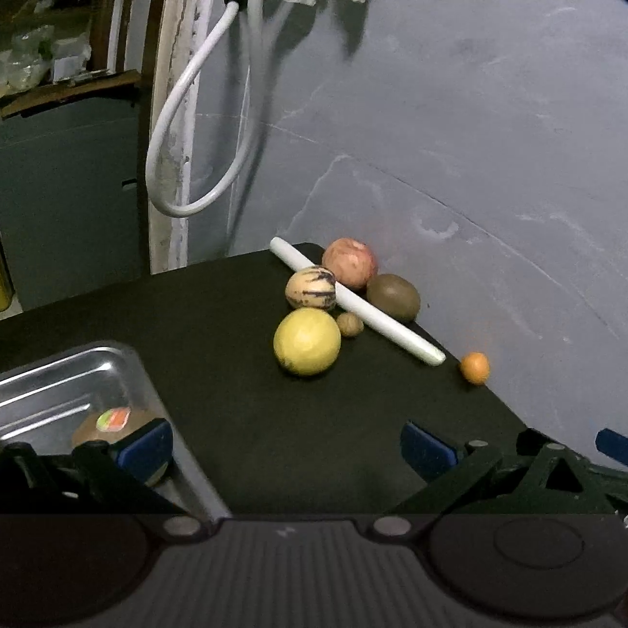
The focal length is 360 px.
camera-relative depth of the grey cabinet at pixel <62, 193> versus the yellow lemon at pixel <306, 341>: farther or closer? Farther.
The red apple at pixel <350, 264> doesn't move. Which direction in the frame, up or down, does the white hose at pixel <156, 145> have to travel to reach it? Down.
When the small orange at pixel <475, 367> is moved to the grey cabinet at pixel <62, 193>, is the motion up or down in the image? Up.
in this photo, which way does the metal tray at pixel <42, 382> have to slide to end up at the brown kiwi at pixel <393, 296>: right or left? Right.
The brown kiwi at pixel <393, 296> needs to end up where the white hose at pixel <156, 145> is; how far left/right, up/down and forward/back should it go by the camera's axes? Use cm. 28.1 cm left, 19.8 cm up and 1.4 cm forward.
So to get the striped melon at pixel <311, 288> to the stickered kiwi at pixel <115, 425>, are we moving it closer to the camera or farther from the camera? Closer.
